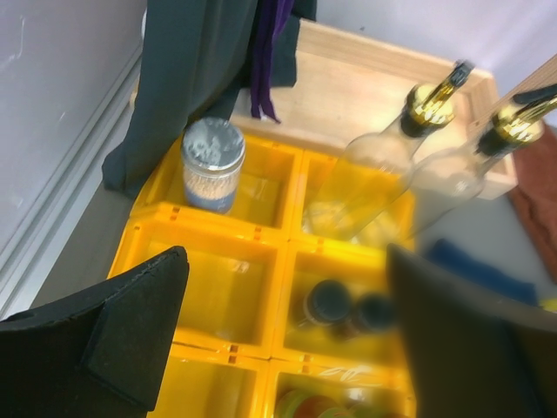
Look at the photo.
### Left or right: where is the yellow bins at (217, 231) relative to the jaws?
Left.

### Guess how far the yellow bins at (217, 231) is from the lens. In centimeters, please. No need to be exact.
Around 35 centimeters.

